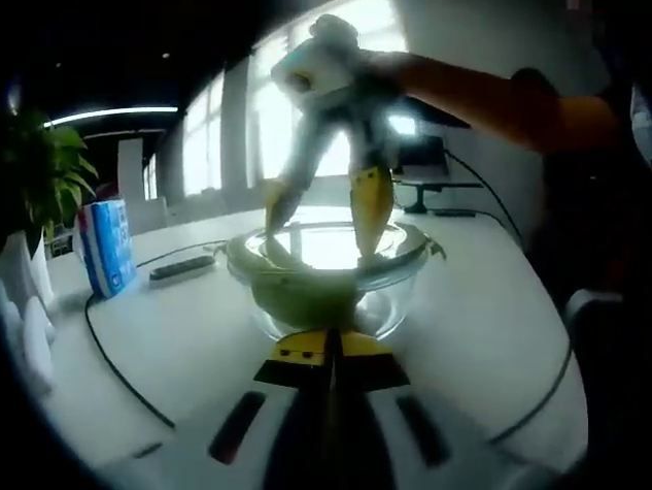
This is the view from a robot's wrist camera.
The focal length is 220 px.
How far is the point at [262, 275] away from the bowl at [332, 280]? about 3.7 cm
I need the actual distance from the point at [365, 62] to the point at [451, 311], not the on-screen one. about 23.9 cm
Estimate, in the real 3D scene, the distance from the point at [415, 353] to the point at [242, 222]. about 76.0 cm
What's the distance to the point at [451, 311] from the camera position? about 17.5 cm
What is the Euclidean distance between the point at [179, 133] and the point at [255, 120]? about 261.3 cm
Pick the farther one: the bowl at [332, 280] or the point at [255, 120]. the point at [255, 120]
Could you estimate how far the point at [242, 222] is from the camera? about 77.3 cm
Tell me if the point at [365, 62] is beyond 6 cm from the camera. True or false? true
